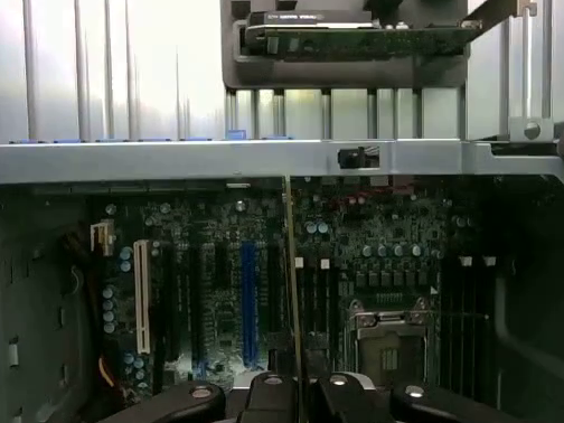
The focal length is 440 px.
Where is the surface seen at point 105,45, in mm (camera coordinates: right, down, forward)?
(-141, -133, 349)

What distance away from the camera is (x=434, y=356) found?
37.6 centimetres

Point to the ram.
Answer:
(293, 272)

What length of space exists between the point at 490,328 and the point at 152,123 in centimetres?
33.4

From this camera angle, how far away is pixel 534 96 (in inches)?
15.07

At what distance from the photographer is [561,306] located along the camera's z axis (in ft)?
1.010

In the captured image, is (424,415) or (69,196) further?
(69,196)

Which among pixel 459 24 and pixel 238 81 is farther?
pixel 238 81

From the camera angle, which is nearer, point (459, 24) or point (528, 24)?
point (459, 24)

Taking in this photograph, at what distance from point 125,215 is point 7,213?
0.126 meters

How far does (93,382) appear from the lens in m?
0.337

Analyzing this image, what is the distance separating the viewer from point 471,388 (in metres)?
0.380

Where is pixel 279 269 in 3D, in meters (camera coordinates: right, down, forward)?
(-0.002, 0.047, 0.358)

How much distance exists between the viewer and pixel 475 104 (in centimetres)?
37.9

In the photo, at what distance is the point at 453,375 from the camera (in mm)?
378

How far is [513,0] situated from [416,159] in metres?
0.131

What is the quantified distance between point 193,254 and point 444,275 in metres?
0.211

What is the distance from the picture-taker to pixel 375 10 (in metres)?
0.354
